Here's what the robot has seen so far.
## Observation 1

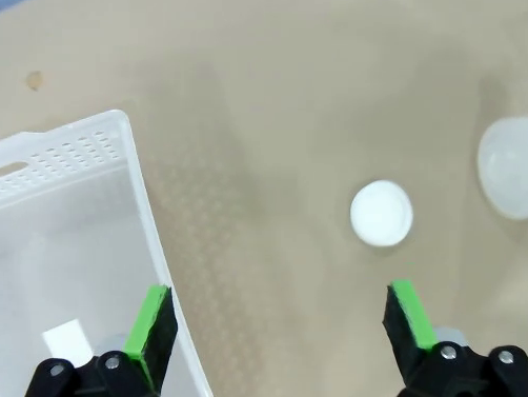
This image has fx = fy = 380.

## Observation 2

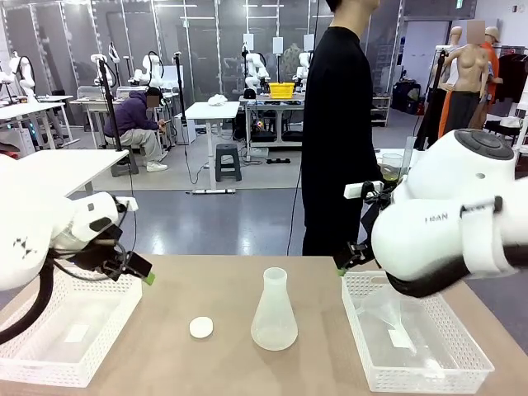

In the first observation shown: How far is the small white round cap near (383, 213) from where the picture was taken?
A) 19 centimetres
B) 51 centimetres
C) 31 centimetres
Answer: C
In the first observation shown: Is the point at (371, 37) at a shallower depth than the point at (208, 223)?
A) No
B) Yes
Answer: A
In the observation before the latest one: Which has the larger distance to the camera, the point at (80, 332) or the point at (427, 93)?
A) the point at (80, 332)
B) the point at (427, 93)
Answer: B
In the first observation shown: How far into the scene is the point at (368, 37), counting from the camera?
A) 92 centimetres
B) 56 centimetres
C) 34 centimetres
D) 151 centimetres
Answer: C
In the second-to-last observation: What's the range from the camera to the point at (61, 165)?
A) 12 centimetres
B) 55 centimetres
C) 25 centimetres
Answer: C
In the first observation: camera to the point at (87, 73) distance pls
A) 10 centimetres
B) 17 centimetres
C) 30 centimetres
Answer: C
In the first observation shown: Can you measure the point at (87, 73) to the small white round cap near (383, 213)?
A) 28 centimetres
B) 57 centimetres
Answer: A
